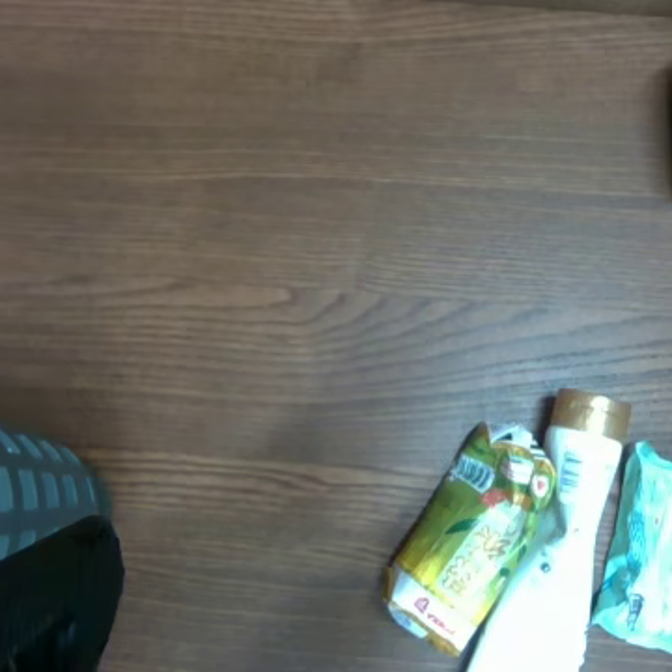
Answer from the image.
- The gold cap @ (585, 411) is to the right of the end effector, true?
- Yes.
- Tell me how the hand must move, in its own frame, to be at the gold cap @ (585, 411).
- Right by 3.8 inches; down by 5.3 inches; forward by 9.7 inches.
